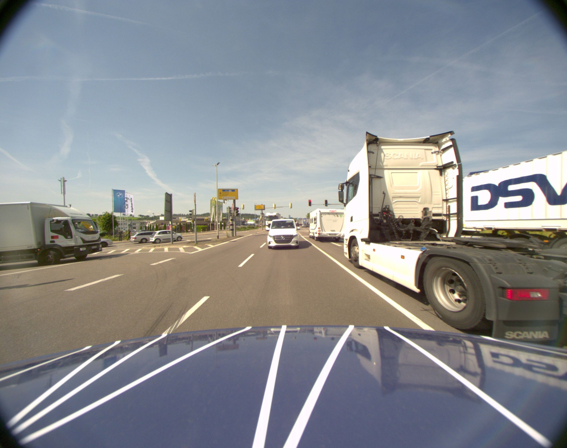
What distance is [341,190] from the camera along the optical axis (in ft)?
23.9

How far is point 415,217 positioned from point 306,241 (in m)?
12.0

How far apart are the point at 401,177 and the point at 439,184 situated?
114cm

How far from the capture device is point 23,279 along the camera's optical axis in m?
8.01

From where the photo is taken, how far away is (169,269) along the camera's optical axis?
7931 millimetres

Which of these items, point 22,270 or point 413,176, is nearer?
point 413,176

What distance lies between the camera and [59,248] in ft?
37.0

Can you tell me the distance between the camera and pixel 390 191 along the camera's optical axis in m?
5.67

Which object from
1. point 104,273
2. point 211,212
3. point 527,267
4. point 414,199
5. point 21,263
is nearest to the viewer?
point 527,267

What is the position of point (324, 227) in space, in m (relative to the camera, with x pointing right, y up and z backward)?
(3.06, -0.09, -15.31)

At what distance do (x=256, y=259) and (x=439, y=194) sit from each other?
7206mm

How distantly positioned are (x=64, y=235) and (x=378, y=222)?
16.4m

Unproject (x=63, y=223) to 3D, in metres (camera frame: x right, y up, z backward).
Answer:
(-12.34, 0.17, -11.12)

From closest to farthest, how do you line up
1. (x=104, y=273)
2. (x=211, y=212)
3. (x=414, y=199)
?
(x=414, y=199)
(x=104, y=273)
(x=211, y=212)

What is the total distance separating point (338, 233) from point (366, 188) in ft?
33.2

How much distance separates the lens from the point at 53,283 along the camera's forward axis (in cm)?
659

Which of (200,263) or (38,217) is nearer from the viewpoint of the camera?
(200,263)

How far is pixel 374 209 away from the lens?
19.0 ft

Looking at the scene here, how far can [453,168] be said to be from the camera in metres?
5.52

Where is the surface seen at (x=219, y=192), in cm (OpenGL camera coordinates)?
(-834, 429, -2536)

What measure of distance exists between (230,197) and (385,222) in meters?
22.7

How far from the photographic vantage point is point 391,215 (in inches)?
223
